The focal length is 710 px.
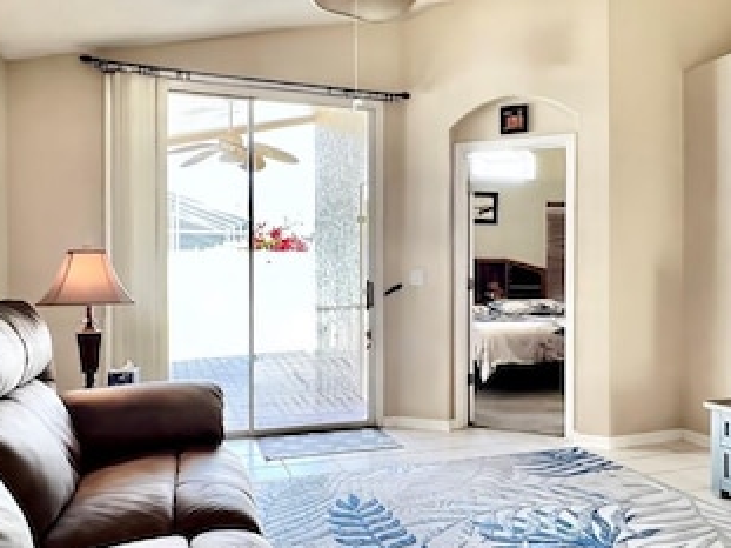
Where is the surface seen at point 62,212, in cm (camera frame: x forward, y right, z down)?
(447, -183, -36)

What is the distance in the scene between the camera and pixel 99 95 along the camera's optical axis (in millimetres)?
4510

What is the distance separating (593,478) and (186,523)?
2498mm

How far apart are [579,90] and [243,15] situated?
6.98 ft

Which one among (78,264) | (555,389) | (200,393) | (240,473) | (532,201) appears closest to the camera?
(240,473)

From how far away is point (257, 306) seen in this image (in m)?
4.82

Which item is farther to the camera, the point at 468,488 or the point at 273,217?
the point at 273,217

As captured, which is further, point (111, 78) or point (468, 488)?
point (111, 78)

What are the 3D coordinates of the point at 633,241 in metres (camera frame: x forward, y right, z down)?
(4.40, 1.72, -0.21)

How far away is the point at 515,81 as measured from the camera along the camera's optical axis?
467 cm

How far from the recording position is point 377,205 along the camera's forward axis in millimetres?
5049

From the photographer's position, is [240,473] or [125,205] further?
[125,205]

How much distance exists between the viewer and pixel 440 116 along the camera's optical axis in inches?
195

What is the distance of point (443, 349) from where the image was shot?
4.94 meters

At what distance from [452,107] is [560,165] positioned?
12.3 ft

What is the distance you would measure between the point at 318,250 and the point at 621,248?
2.03 meters

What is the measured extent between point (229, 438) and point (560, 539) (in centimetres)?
253

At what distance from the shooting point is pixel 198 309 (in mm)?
4716

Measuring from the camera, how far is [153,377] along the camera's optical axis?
4.39 metres

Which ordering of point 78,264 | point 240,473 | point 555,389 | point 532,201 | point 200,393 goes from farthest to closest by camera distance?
point 532,201
point 555,389
point 78,264
point 200,393
point 240,473

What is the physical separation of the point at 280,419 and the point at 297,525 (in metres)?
1.80

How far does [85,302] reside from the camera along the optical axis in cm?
345

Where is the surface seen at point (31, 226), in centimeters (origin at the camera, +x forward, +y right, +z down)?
(444, -200, -27)
